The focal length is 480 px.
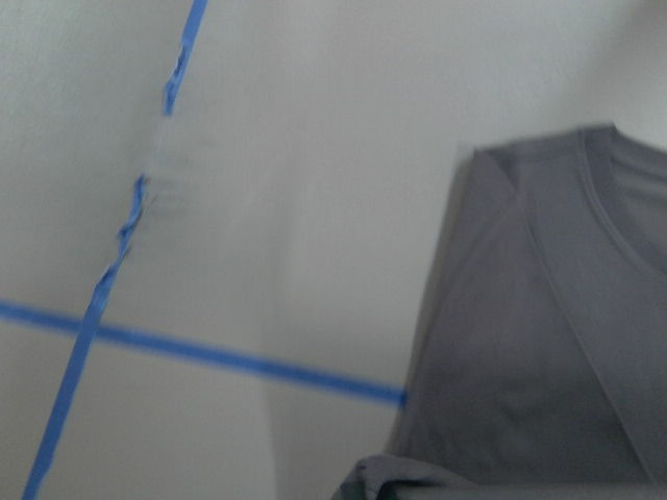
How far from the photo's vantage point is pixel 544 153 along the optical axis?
1.095 feet

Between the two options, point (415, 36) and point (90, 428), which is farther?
point (415, 36)

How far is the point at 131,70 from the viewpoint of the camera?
334mm

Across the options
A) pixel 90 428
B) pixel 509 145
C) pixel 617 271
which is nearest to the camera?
pixel 90 428

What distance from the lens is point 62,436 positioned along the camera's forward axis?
0.270m

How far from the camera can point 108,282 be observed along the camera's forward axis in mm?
294

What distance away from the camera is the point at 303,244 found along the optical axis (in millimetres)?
308

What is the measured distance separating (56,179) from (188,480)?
0.665 ft

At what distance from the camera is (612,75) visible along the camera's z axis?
35.5 cm

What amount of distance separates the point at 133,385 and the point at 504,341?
0.221 metres

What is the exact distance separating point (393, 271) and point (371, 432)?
0.319 ft

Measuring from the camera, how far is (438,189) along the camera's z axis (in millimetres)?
323

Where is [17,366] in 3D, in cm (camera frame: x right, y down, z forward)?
(-18.3, 6.5, 27.8)

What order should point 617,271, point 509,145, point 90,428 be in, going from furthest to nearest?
point 509,145 → point 617,271 → point 90,428

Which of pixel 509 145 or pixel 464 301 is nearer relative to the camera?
pixel 464 301

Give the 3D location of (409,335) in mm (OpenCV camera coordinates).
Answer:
(46, 51, 296)

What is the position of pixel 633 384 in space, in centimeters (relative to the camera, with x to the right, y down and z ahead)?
(18.3, 8.1, 29.5)

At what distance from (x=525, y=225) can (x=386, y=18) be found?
0.182 metres

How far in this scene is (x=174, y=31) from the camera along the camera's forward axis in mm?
344

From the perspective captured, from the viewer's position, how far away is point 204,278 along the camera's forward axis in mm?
298

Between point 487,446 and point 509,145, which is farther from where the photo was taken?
point 509,145

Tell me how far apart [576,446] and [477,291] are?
0.106 m

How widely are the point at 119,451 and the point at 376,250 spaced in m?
0.189
